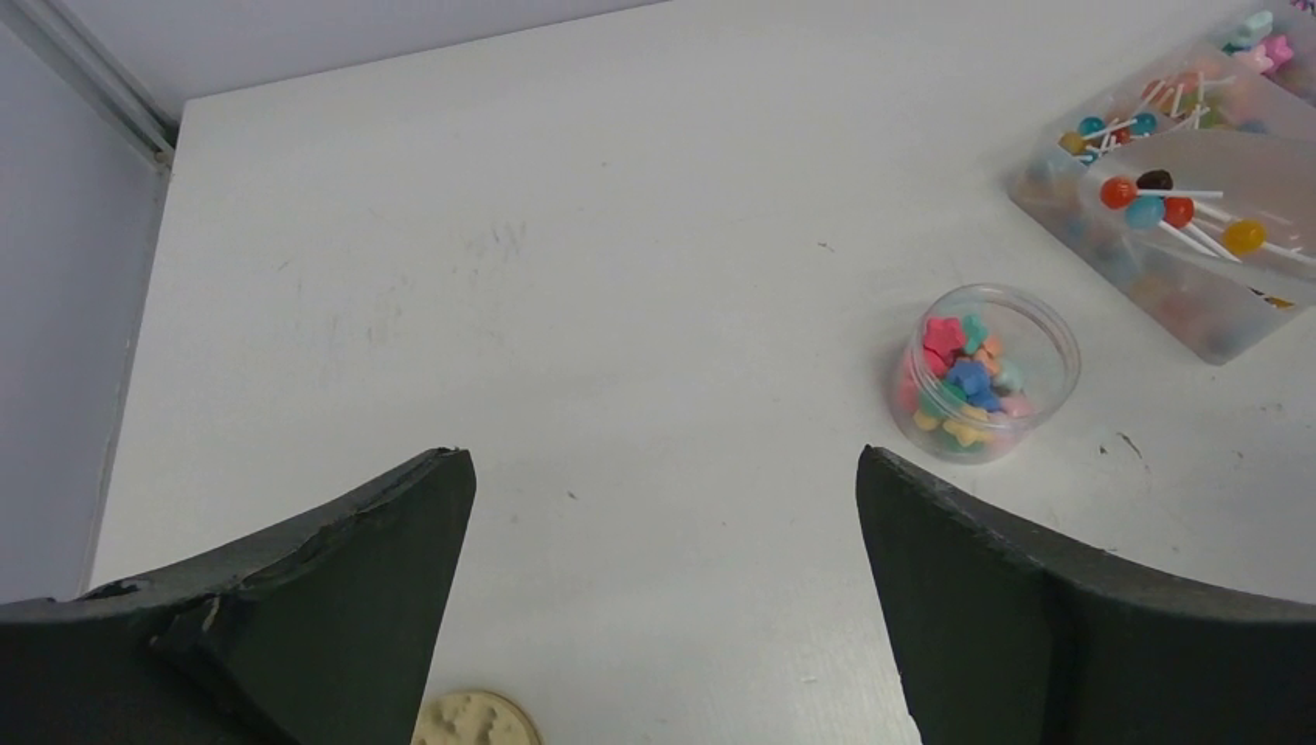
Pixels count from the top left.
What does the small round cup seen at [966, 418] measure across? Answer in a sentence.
Side to side, the width of the small round cup seen at [966, 418] is about 0.102 m.
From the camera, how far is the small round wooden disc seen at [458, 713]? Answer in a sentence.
In this image, the depth of the small round wooden disc seen at [458, 713] is roughly 0.342 m.
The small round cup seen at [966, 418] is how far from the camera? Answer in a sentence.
From where the picture was taken, the small round cup seen at [966, 418] is about 0.340 m away.
